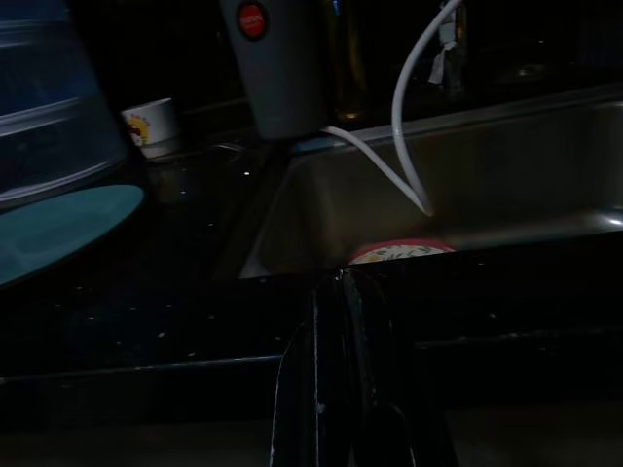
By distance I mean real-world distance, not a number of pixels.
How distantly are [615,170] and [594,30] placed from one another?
0.202 meters

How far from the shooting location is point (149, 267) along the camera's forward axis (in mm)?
284

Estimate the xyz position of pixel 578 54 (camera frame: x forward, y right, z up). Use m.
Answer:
(0.584, 0.402, 0.258)

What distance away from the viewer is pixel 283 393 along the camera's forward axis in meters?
0.071

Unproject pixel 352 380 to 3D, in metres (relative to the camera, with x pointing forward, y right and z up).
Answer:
(0.069, 0.008, -0.027)

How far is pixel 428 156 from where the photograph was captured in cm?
57.6

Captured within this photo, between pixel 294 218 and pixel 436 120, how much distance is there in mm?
260

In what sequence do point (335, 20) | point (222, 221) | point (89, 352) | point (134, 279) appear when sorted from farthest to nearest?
point (335, 20) → point (222, 221) → point (134, 279) → point (89, 352)

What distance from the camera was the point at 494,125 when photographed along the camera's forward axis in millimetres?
554

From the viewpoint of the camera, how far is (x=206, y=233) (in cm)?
32.0

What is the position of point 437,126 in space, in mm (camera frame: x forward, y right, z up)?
(569, 185, 146)

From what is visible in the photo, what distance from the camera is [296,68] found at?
1.752 ft

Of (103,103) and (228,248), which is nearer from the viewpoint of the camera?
(228,248)

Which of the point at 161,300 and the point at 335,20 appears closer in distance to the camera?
the point at 161,300

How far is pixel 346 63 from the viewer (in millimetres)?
575

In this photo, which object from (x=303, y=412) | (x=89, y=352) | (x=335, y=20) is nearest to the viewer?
(x=303, y=412)

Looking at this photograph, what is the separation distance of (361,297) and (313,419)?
0.028 metres

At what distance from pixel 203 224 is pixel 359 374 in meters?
0.292

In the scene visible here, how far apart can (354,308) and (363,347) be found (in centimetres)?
1.1

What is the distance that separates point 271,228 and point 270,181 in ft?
0.275

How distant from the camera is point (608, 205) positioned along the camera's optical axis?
1.801ft

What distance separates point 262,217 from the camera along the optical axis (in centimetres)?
40.1

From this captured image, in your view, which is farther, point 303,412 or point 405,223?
point 405,223
